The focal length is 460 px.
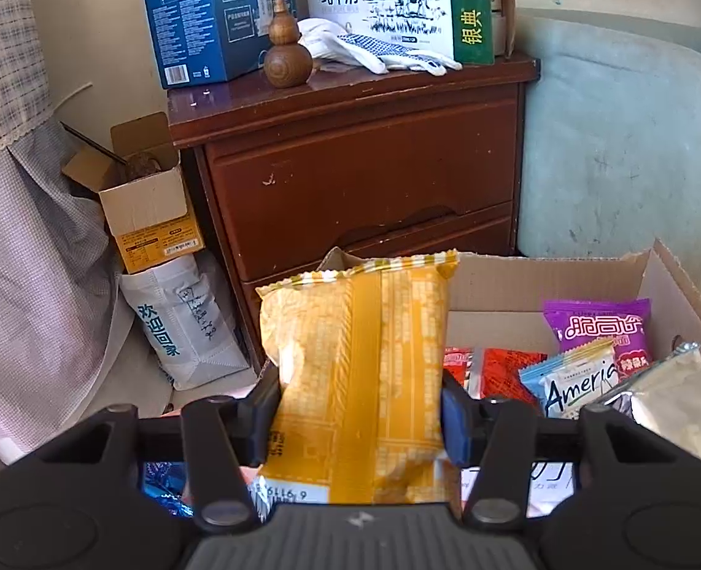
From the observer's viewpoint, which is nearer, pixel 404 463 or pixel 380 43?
pixel 404 463

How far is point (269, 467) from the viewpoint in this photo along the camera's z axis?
4.44 inches

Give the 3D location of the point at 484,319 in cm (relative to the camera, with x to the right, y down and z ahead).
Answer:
(11.8, 3.0, 39.0)

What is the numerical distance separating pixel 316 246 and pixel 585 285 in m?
0.333

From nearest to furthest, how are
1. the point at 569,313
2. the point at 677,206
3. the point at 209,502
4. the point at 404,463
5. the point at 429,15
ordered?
the point at 209,502 → the point at 404,463 → the point at 569,313 → the point at 677,206 → the point at 429,15

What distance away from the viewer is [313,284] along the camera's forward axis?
0.505 feet

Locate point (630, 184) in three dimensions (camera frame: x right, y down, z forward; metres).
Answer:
(0.336, -0.118, 0.467)

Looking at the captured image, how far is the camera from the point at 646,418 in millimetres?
137

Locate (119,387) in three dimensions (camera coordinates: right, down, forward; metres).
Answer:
(-0.370, 0.165, 0.655)

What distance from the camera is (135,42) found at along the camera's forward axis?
679 mm

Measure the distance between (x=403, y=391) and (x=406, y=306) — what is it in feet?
0.101

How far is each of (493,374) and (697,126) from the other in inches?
13.93

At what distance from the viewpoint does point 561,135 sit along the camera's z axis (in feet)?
1.798

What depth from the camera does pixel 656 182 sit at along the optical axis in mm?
428

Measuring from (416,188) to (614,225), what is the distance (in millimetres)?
267

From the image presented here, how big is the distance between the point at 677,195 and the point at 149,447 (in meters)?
0.531

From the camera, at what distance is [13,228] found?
1.447 ft

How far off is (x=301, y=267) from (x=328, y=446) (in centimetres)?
48.0

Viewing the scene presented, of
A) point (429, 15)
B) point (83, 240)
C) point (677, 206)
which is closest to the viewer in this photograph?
point (677, 206)

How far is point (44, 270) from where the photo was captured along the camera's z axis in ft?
1.577

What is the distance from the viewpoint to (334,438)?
0.375 feet

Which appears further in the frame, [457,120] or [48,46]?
[48,46]

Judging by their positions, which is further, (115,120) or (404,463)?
(115,120)
